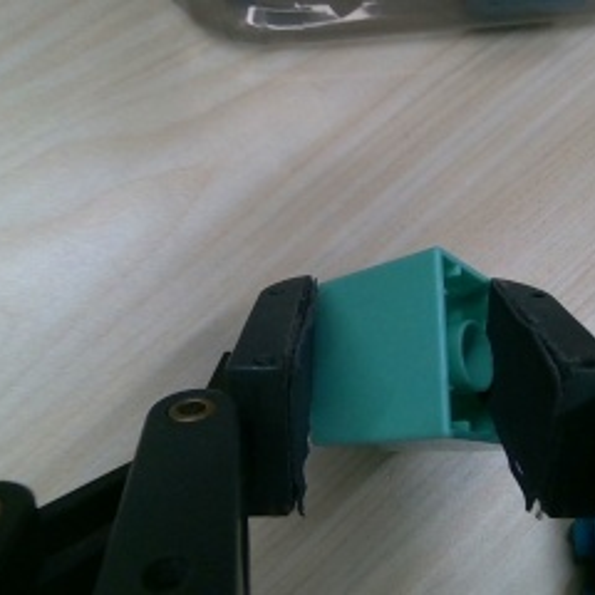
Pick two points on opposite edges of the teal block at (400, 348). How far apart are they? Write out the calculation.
Physical span ≈ 3.0 cm
Opposite edges: (398, 262), (403, 440)
Span in the image = √((403 - 398)² + (440 - 262)²) = 178 px
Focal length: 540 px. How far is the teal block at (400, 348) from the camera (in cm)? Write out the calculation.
Depth = focal length · physical span / span in the image = 540 · 3.0 / 178 = 9.1 cm
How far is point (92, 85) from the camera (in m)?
0.142
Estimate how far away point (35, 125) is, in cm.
13.7
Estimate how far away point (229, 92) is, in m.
0.147
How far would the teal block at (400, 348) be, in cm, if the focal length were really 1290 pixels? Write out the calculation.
Depth = focal length · physical span / span in the image = 1290 · 3.0 / 178 = 21.7 cm
